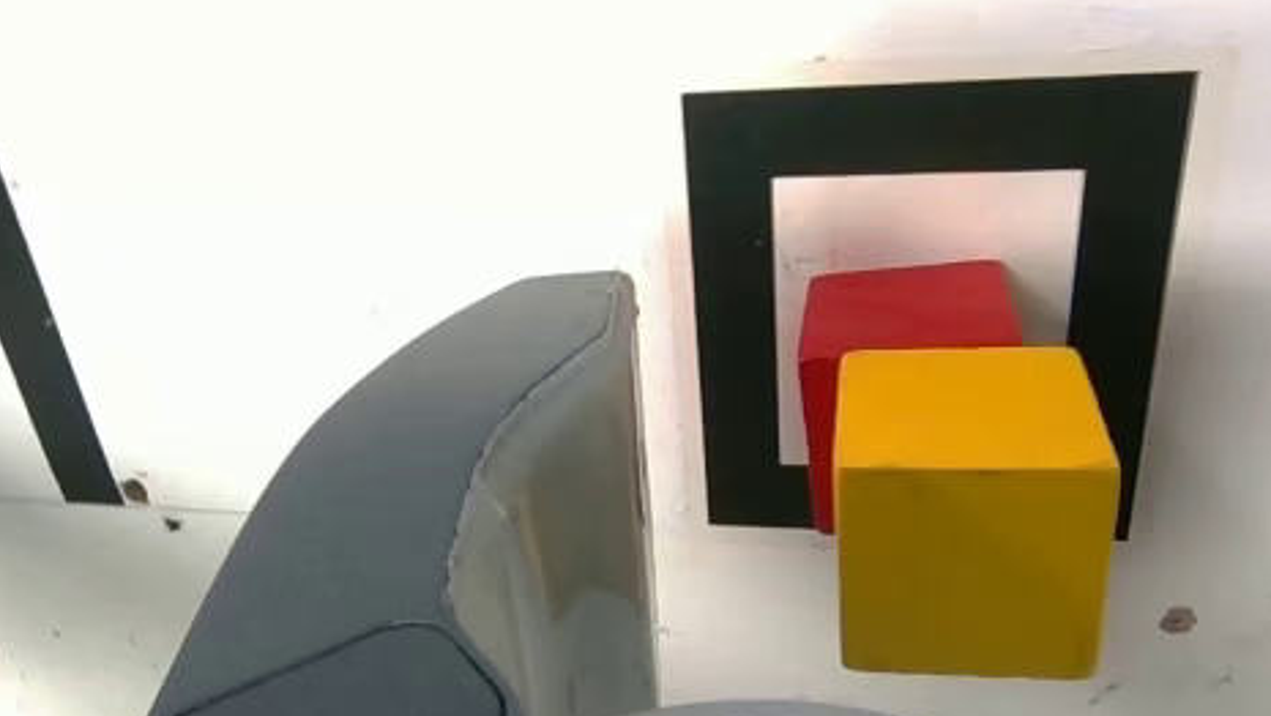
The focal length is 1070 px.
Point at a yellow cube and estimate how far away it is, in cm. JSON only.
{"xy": [977, 474], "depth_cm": 15.8}
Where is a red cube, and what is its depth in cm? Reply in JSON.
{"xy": [952, 304], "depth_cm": 20.7}
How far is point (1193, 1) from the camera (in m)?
0.193
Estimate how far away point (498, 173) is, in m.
0.236
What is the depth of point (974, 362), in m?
0.183
